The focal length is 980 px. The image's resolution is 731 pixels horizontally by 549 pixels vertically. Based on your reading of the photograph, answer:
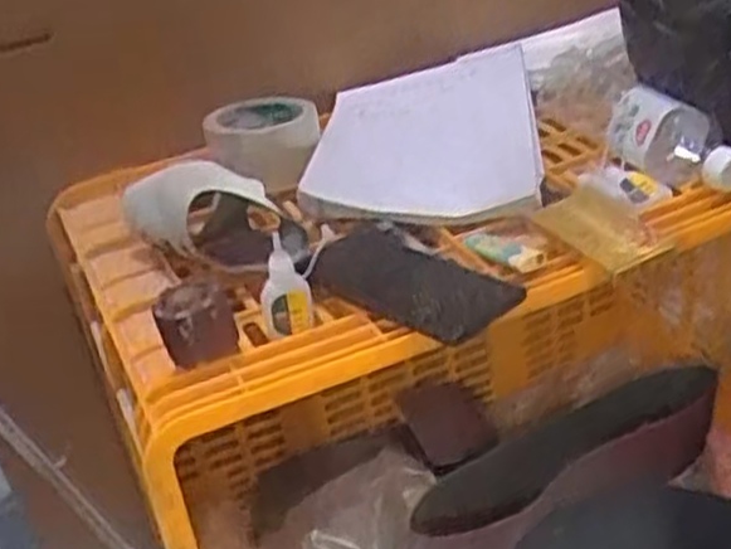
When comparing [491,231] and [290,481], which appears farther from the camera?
[290,481]

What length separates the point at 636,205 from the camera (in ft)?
2.42

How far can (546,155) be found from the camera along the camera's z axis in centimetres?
84.3

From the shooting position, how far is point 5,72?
936 millimetres

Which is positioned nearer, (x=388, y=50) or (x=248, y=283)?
(x=248, y=283)

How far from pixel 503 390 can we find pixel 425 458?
0.695ft

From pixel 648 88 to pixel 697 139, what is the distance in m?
0.06

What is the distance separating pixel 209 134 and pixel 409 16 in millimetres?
529

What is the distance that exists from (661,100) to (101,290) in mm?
458

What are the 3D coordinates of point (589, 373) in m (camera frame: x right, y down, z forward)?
(0.291, 0.128, 1.255)

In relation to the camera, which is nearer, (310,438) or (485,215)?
(485,215)

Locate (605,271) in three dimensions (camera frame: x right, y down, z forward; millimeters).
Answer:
(170, -2, 685)

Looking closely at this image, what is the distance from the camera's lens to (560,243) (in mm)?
710

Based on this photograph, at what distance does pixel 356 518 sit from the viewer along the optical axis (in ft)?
3.25

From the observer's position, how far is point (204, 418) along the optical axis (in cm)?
60.5

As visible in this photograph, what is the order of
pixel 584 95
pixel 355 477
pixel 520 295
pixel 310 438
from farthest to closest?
pixel 310 438 → pixel 355 477 → pixel 584 95 → pixel 520 295

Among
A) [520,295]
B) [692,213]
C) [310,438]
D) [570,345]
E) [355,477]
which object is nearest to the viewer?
[520,295]

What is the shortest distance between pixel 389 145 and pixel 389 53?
49.6 cm

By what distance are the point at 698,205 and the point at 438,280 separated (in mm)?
217

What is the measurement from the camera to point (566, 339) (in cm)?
123.0

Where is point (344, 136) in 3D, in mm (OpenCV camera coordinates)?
(-19, -125, 895)

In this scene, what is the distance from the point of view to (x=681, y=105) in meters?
0.74

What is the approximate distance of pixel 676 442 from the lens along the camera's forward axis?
102.3 centimetres
